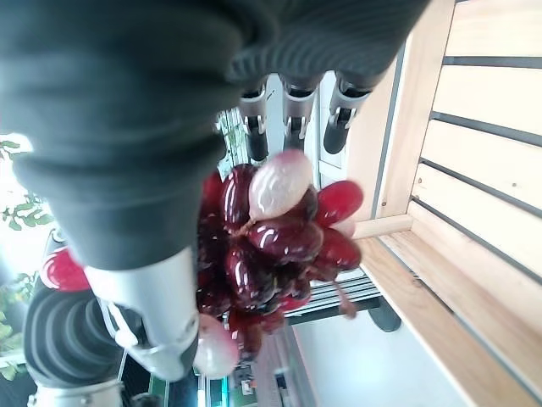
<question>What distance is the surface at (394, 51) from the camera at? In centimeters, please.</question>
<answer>7.7 centimeters</answer>
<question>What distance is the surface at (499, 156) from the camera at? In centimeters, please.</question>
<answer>31.0 centimeters</answer>
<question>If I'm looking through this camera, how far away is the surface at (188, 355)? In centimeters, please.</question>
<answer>9.1 centimeters</answer>
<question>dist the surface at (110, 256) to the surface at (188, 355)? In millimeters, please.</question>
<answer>48 millimeters</answer>
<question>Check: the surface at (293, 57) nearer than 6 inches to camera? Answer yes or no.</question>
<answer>yes</answer>
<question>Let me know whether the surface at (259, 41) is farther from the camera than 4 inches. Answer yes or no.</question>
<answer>no</answer>
